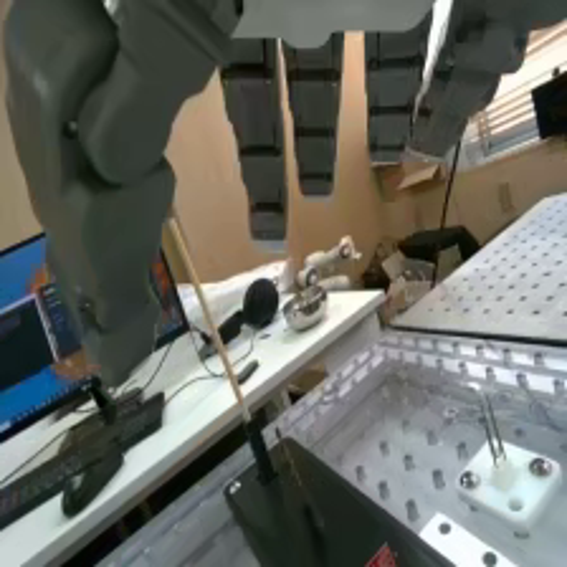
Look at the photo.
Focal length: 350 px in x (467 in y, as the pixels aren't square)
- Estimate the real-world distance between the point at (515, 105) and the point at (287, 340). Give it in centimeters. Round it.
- roughly 239 centimeters
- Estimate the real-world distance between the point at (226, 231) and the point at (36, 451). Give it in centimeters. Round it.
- roughly 178 centimeters
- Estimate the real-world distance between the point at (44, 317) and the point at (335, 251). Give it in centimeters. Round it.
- roughly 227 centimeters
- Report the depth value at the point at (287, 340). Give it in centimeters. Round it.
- roughly 81 centimeters
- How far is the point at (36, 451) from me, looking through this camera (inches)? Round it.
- roughly 36 inches
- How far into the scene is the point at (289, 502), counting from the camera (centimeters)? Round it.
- roughly 24 centimeters
